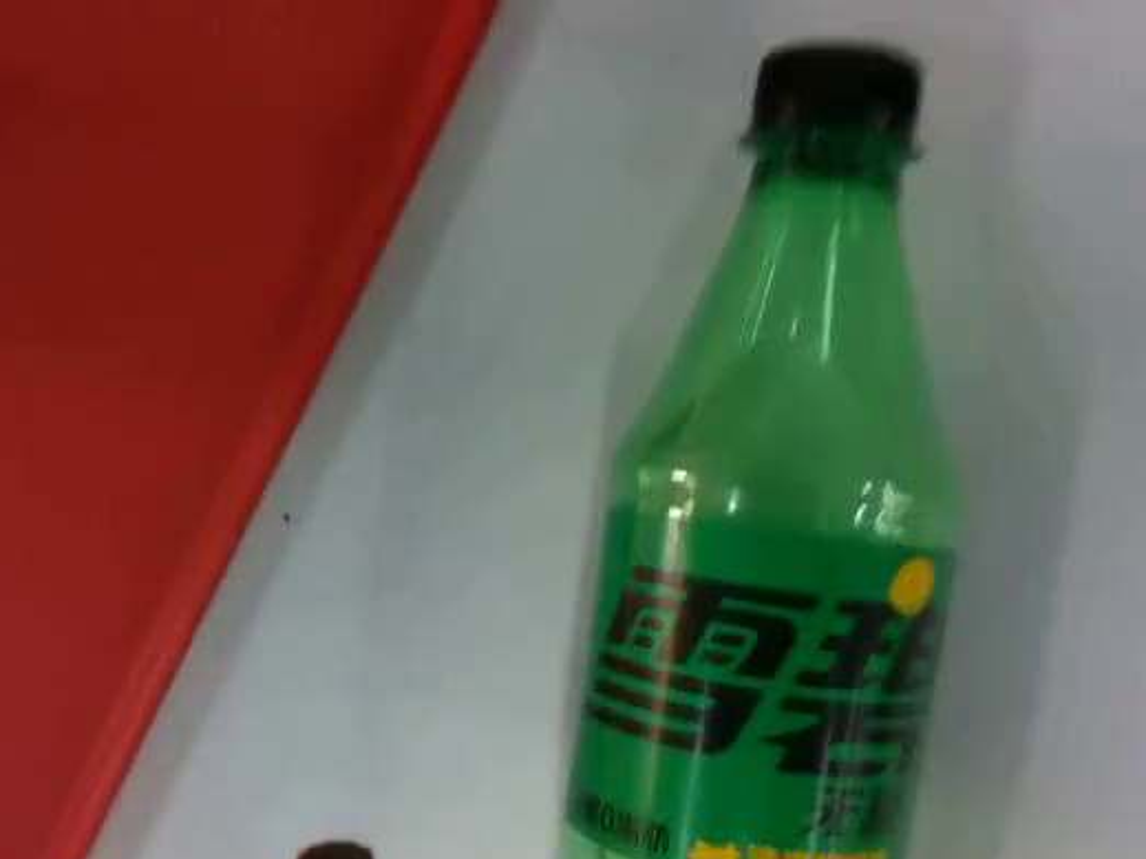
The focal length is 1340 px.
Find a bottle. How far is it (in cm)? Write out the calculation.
Pixel: (784, 513)
Endpoints: (602, 537), (948, 583)
Span in the image = √((948 - 602)² + (583 - 537)²) = 349 px
True span ≈ 5.8 cm
Depth = focal length · true span / span in the image = 1340 · 5.8 / 349 = 22.3 cm
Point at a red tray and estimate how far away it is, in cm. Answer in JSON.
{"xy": [58, 244], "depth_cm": 27.9}
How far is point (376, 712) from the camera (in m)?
0.28
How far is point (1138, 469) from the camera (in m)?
0.26
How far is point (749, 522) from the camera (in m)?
0.22
